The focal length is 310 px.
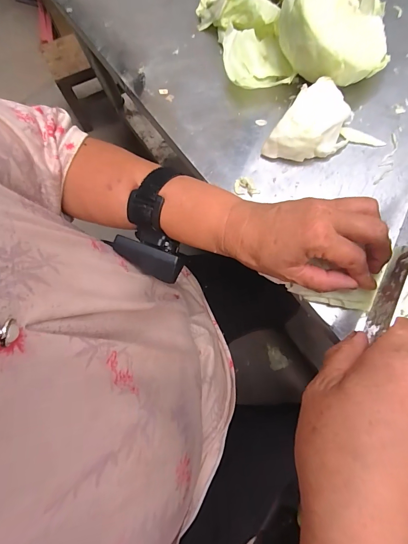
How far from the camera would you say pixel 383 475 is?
0.142m

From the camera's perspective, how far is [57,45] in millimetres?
1073

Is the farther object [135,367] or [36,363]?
[135,367]

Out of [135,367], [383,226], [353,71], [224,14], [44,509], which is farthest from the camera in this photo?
[224,14]

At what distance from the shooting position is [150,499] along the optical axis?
251 millimetres

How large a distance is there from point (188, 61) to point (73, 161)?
20.8 cm

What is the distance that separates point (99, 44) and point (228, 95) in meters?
0.192

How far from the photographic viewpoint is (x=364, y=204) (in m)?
0.244

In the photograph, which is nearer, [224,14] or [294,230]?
[294,230]

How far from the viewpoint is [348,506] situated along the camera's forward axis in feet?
0.461

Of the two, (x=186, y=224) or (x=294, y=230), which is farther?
(x=186, y=224)

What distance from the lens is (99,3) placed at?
16.63 inches

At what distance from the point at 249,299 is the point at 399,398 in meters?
0.499

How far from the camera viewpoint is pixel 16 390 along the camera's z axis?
0.178m

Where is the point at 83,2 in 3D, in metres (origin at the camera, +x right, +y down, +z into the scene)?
(-0.174, -0.391, 0.430)

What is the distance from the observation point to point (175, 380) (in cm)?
31.7

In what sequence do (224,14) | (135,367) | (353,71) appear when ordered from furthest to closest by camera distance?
(224,14)
(353,71)
(135,367)

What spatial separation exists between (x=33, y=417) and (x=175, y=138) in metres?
0.296

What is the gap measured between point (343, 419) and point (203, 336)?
29.1 centimetres

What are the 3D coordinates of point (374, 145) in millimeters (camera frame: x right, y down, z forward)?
(193, -145, 334)

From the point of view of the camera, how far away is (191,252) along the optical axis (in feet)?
1.952

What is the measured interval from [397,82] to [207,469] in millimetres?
526

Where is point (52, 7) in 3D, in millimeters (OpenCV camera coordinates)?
(-640, -1130, 1274)
